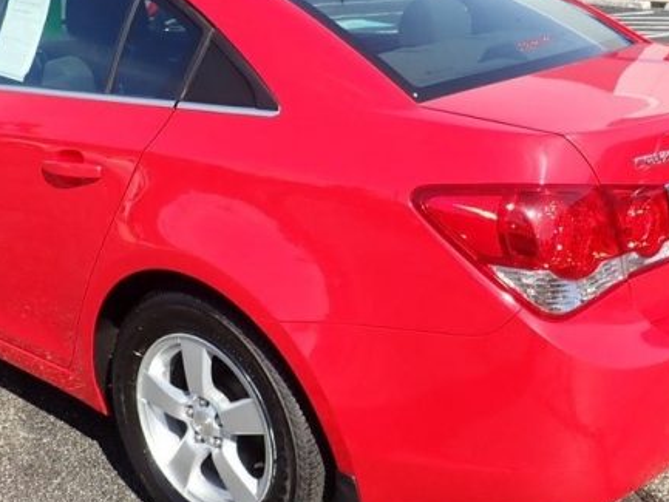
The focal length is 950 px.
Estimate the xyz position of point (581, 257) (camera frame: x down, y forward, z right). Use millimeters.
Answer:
(11, 1935, 491)

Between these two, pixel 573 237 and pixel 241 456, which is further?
pixel 241 456

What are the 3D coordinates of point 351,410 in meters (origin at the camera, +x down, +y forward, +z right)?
(0.34, 2.10, 0.04)

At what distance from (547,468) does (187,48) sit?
1329 mm

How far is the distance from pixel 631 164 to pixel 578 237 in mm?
207

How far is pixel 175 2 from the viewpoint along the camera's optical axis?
2.47 m

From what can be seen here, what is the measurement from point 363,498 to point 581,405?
1.82ft

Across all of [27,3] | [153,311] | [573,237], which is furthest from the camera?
[27,3]

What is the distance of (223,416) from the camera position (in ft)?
7.83

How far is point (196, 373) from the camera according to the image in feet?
7.88

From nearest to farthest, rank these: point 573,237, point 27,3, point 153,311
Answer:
point 573,237 → point 153,311 → point 27,3

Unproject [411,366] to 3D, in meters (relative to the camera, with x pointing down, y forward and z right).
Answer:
(0.24, 2.00, 0.16)

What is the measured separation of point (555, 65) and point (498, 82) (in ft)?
0.99

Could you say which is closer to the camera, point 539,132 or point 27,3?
point 539,132

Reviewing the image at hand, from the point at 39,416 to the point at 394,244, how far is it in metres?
1.73

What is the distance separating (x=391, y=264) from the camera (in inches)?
77.7

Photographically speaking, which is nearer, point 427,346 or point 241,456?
point 427,346

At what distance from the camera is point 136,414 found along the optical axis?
2.60 m

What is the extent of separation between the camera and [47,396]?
3.31 metres

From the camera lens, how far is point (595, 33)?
2.98 meters

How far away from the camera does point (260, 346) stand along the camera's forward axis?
7.24 ft

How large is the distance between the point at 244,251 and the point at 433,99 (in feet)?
1.79

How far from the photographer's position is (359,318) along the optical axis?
79.6 inches
